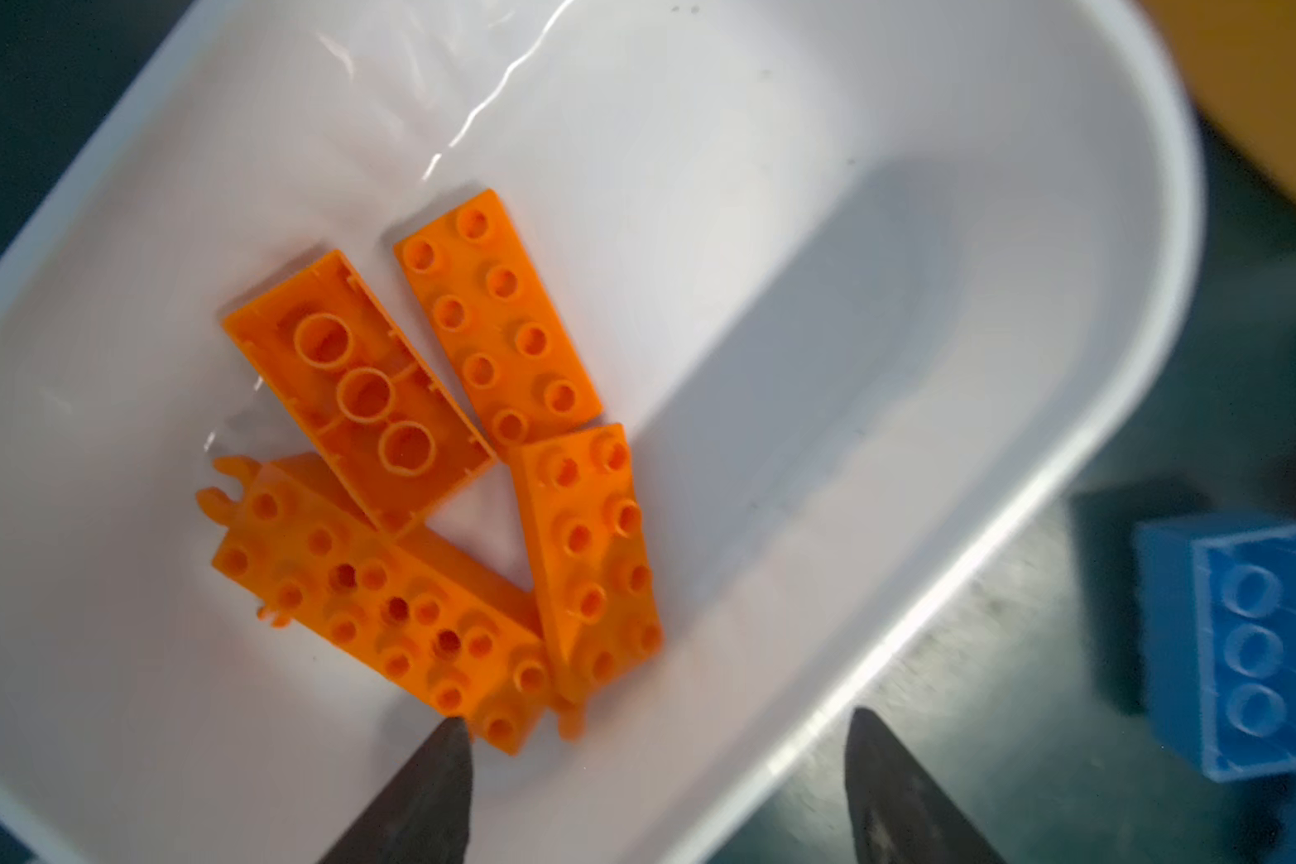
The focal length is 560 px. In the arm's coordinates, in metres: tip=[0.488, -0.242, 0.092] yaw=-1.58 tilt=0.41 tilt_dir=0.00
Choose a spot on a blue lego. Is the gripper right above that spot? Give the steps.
Blue lego: at (1232, 568)
Spot straight below the gripper: (659, 561)
Error right in the picture ≈ 0.160 m
Error up in the picture ≈ 0.001 m
Picture right, in the arm's axes = (cos(yaw), sin(yaw)) = (cos(-1.58), sin(-1.58)) = (-0.009, -1.000)
Picture up, in the arm's axes = (-sin(yaw), cos(yaw)) = (1.000, -0.009)
Move = error right × picture right + error up × picture up = 0.160 × (-0.009, -1.000) + 0.001 × (1.000, -0.009) = (0.000, -0.160) m
New position = tip + move = (0.488, -0.242) + (0.000, -0.160) = (0.488, -0.402) m
Distance to move = √(0.000² + (-0.160)²) = 0.160 m
Lined up (within 0.02 m)? 0.160 ≥ 0.02, so no
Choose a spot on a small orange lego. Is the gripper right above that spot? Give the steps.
Small orange lego: at (465, 261)
Spot straight below the gripper: (659, 561)
Error right in the picture ≈ -0.050 m
Error up in the picture ≈ 0.082 m
Picture right, in the arm's axes = (cos(yaw), sin(yaw)) = (cos(-1.58), sin(-1.58)) = (-0.009, -1.000)
Picture up, in the arm's axes = (-sin(yaw), cos(yaw)) = (1.000, -0.009)
Move = error right × picture right + error up × picture up = -0.050 × (-0.009, -1.000) + 0.082 × (1.000, -0.009) = (0.082, 0.049) m
New position = tip + move = (0.488, -0.242) + (0.082, 0.049) = (0.570, -0.193) m
Distance to move = √(0.082² + 0.049²) = 0.096 m
Lined up (within 0.02 m)? 0.096 ≥ 0.02, so no
